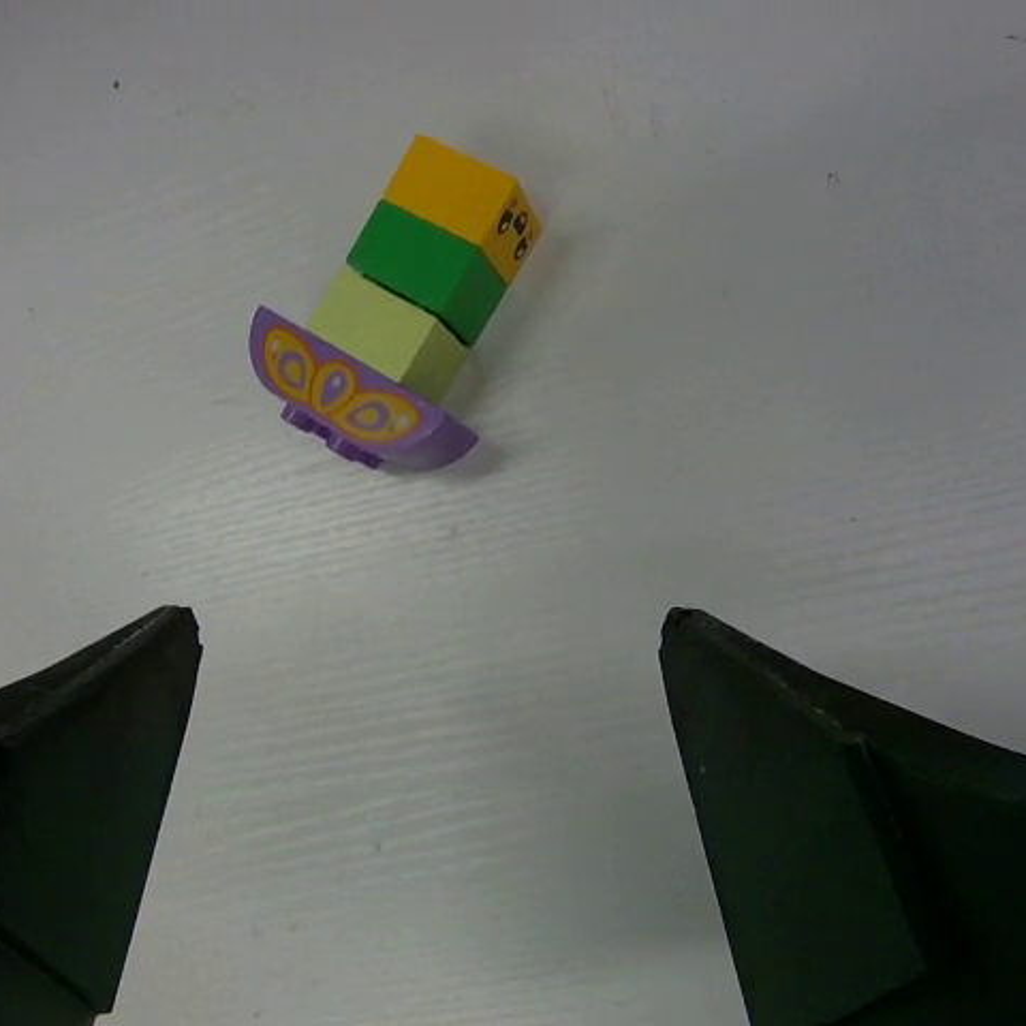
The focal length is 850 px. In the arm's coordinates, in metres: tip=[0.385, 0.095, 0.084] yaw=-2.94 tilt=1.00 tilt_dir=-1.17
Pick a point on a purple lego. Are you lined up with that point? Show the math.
Purple lego: pixel (372, 422)
Spot straight below the gripper: (522, 621)
Gap right in the picture ~ -0.031 m
Gap up in the picture ~ 0.050 m
Picture right, in the arm's axes = (cos(yaw), sin(yaw)) = (cos(-2.94), sin(-2.94)) = (-0.980, -0.200)
Picture up, in the arm's axes = (-sin(yaw), cos(yaw)) = (0.200, -0.980)
Move = gap right * picture right + gap up * picture up = -0.031 * (-0.980, -0.200) + 0.050 * (0.200, -0.980) = (0.040, -0.043) m
Goal = tip + move = (0.385, 0.095) + (0.040, -0.043) = (0.425, 0.052) m
Length of the move = sqrt(0.040**2 + (-0.043)**2) = 0.059 m
Lined up (within 0.02 m)? 0.059 >= 0.02, so no
